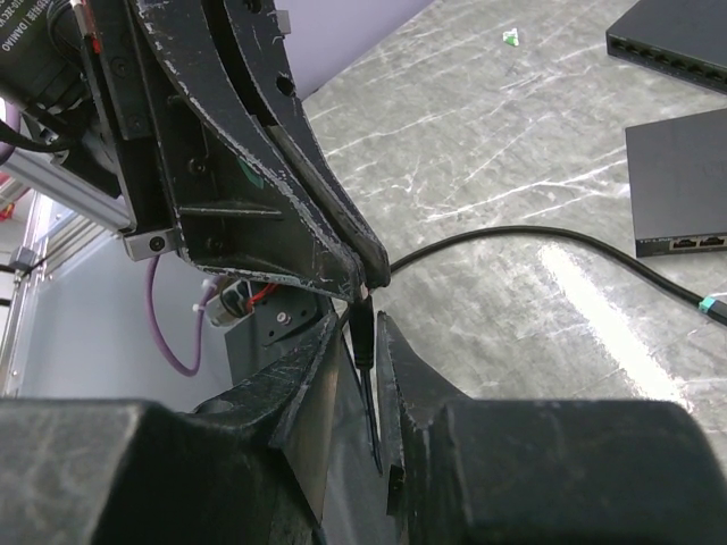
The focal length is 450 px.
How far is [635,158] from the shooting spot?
0.324 meters

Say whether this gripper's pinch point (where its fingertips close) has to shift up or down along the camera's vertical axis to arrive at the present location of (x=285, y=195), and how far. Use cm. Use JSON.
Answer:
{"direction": "up", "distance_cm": 4.1}

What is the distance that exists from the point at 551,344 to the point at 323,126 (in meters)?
0.399

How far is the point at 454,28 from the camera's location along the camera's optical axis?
534 millimetres

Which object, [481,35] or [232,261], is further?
[481,35]

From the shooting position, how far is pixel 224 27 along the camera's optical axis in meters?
0.152

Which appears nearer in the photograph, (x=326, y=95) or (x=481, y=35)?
(x=481, y=35)

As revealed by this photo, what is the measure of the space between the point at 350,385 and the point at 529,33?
1.329 ft

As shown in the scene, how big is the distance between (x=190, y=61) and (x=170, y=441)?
134 millimetres

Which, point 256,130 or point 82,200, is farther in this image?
point 82,200

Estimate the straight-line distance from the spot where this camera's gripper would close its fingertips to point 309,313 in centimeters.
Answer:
28.6

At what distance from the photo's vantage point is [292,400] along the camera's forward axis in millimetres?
84

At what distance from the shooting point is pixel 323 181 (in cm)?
14.4

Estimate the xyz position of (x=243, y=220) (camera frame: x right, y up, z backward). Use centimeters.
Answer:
(-4.7, 1.8, -16.4)

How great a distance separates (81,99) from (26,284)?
0.777 m

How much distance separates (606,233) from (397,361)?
0.294 metres

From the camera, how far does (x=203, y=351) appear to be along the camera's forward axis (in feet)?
1.594

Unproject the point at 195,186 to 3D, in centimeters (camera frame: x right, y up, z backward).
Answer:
(-6.5, 3.1, -16.5)

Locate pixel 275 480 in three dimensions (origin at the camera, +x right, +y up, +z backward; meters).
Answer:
(-0.016, -0.034, -0.072)

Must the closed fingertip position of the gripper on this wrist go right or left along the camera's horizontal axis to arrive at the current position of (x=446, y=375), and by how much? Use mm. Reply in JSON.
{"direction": "right", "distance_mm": 63}

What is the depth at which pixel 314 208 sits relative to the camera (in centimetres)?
13.7

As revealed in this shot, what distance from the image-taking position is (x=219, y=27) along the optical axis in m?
0.153

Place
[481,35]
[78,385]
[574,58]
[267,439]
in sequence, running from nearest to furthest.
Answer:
[267,439] < [574,58] < [481,35] < [78,385]

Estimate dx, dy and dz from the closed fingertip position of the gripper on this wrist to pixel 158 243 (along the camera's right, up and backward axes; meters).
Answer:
(-0.078, 0.029, -0.024)

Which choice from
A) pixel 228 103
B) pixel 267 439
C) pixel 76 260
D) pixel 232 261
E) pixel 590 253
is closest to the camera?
pixel 267 439

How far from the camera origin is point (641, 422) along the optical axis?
33 millimetres

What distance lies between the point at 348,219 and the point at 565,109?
34.7cm
